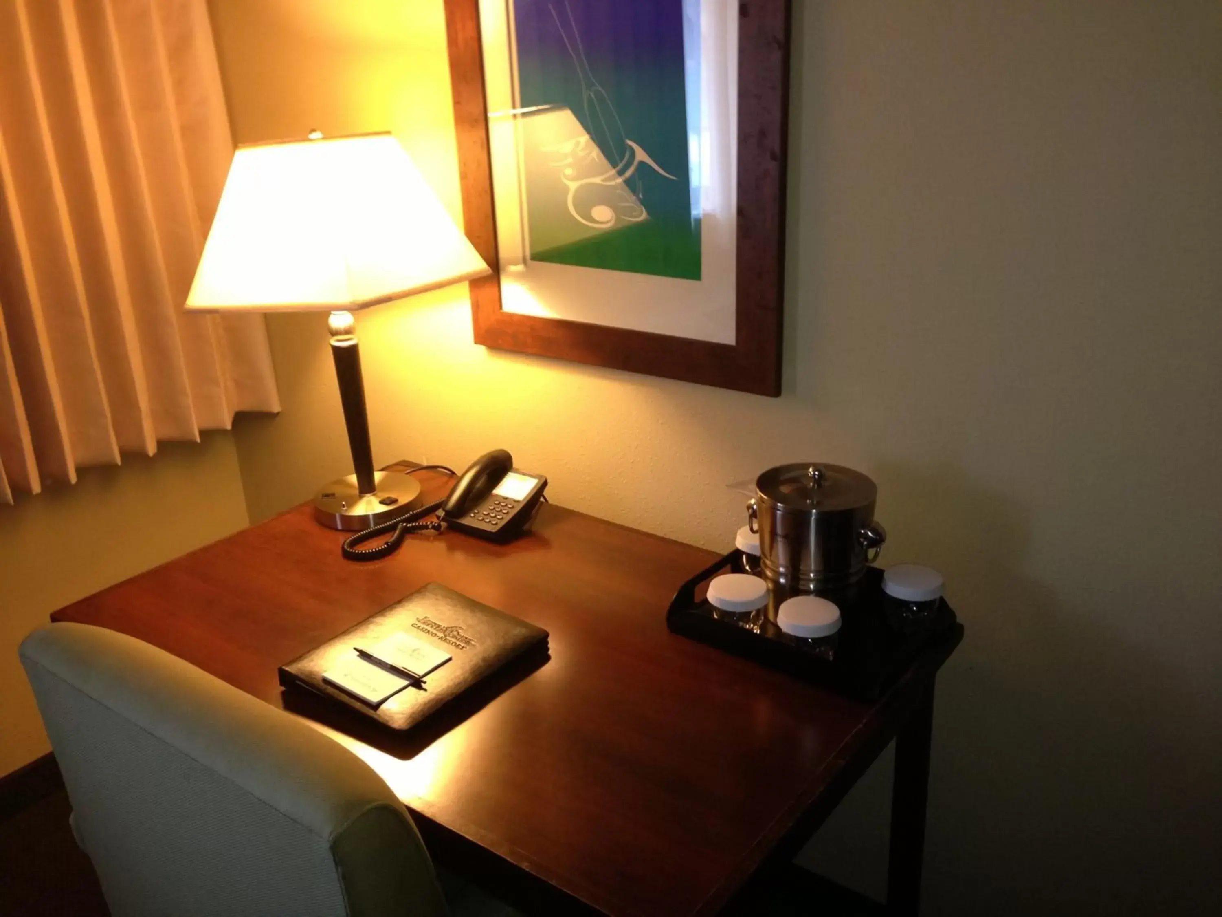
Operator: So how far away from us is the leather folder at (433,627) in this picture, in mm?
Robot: About 2051 mm
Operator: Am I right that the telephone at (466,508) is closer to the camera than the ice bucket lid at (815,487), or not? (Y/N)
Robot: N
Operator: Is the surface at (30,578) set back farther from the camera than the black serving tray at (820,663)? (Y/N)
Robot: Y
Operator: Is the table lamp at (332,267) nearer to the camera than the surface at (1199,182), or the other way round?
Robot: The surface at (1199,182)
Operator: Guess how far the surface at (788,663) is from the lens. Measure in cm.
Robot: About 195 cm
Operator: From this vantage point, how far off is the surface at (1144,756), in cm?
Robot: About 210 cm
